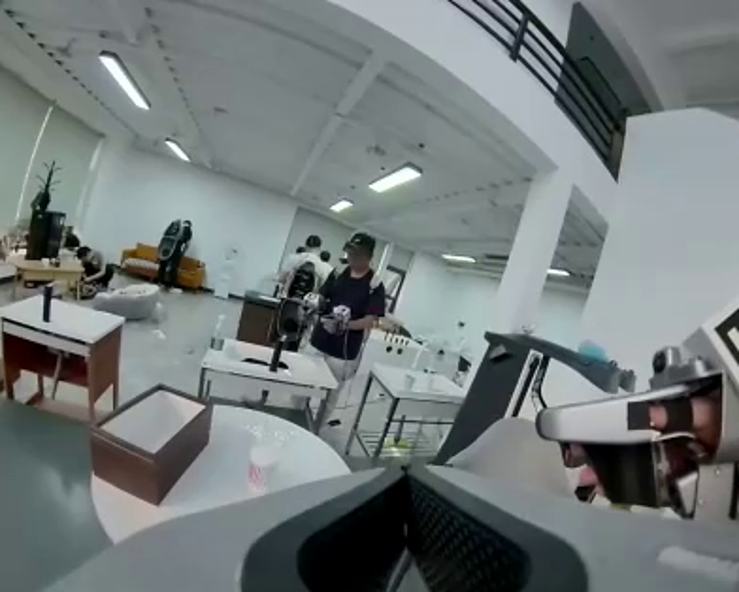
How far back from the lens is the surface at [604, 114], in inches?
88
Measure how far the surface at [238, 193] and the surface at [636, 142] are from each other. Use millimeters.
6711
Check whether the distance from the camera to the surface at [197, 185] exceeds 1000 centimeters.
no
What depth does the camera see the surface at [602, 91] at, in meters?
2.15
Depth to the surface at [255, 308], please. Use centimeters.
346
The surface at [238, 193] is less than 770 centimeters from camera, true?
yes
